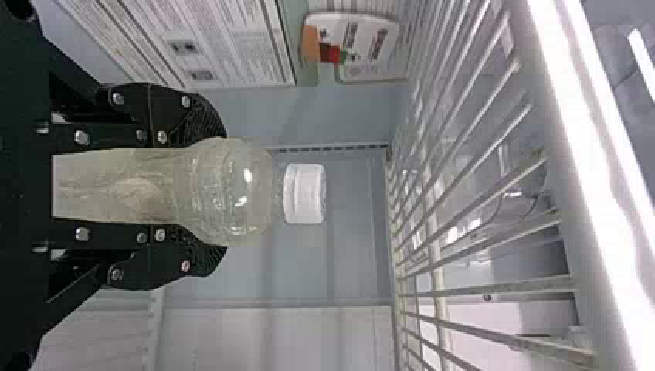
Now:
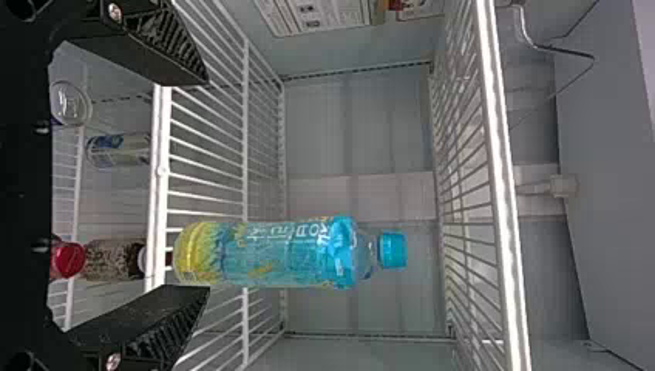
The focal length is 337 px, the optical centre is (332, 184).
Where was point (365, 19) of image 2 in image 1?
[286, 75]
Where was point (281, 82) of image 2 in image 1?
hidden
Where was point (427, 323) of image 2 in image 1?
out of view
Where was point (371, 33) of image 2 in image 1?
[300, 97]
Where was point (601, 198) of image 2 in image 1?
out of view
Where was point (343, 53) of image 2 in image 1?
[261, 124]
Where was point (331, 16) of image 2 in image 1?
[228, 63]
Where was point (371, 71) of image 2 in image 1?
[306, 153]
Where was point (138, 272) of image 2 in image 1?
out of view
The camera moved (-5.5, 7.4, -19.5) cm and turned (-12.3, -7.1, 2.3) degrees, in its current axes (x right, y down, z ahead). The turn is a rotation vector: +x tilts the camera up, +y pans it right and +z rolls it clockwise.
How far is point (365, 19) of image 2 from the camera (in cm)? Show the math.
Same point in image 1: (286, 75)
Lens distortion: small
With the camera's turn undone = (286, 75) rotated by (12.3, 7.1, -2.3) degrees = (319, -9)
Shift in x = 319 - 365 = -46 px
Pixels from centre = 319 - 332 = -13 px
Depth = (focal length × move right - pixels from centre × move ahead) / shift = (337 × (-5.5) - (-13) × (-19.5)) / (-46) = (-1853.5 - 253.5) / (-46) = -2107 / (-46) = 45.8 cm
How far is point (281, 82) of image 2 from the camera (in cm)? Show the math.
Same point in image 1: hidden, so can't triangulate
Depth by eye ≈ 63.3 cm
